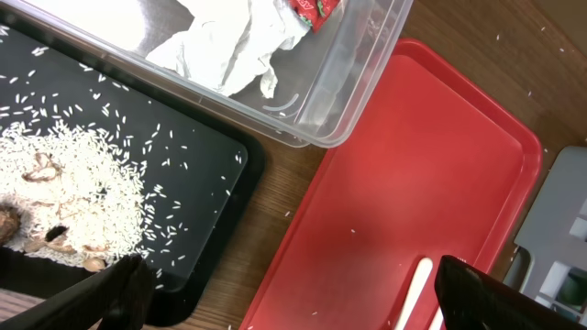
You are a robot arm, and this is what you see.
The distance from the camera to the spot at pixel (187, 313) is 0.28 m.
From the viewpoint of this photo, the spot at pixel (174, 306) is 0.28 m away.
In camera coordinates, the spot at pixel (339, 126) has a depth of 0.21 m.
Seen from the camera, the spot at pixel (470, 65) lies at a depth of 0.36 m.
